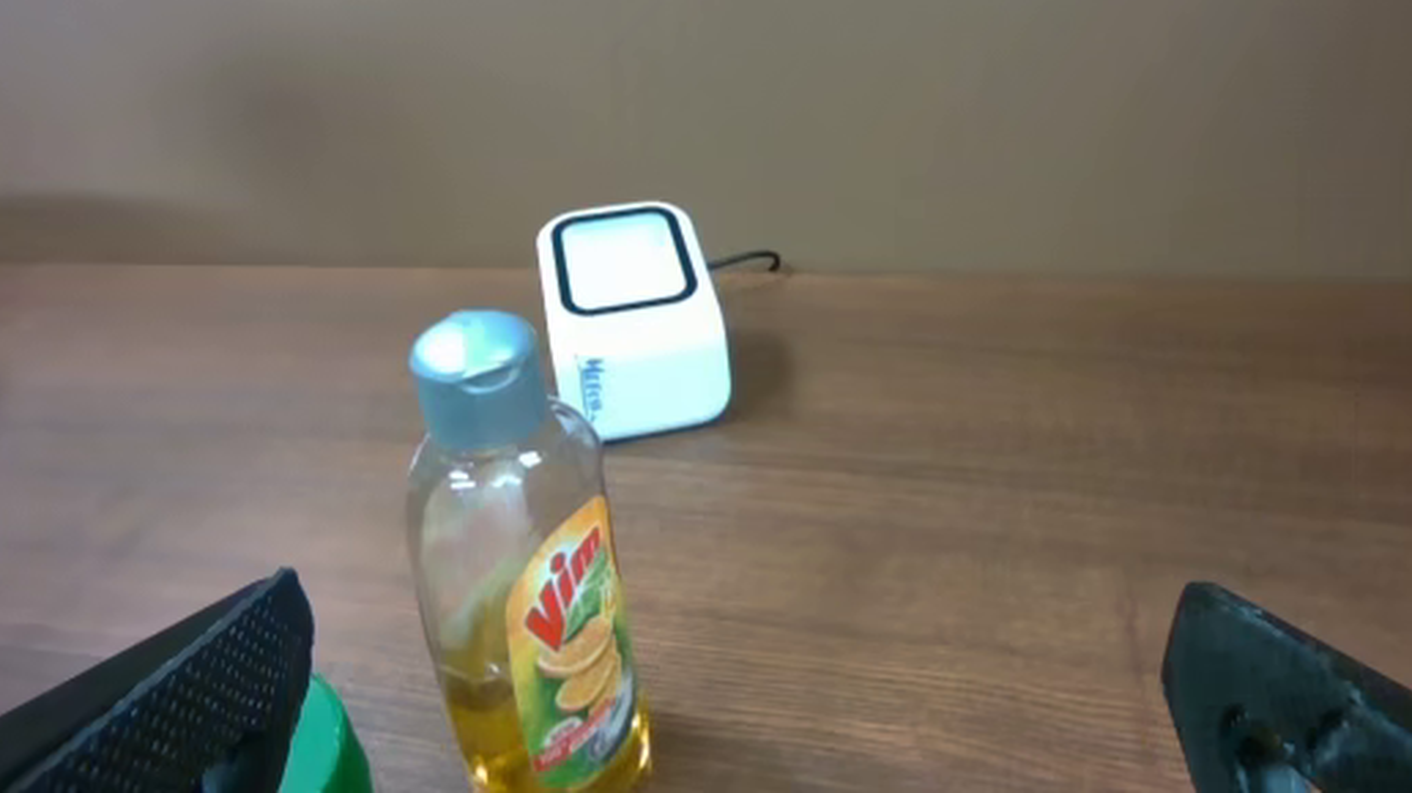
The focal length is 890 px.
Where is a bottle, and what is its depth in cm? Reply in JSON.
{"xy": [507, 493], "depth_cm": 22.9}
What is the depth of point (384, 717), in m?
0.31
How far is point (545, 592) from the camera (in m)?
0.24
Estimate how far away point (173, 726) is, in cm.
7.3
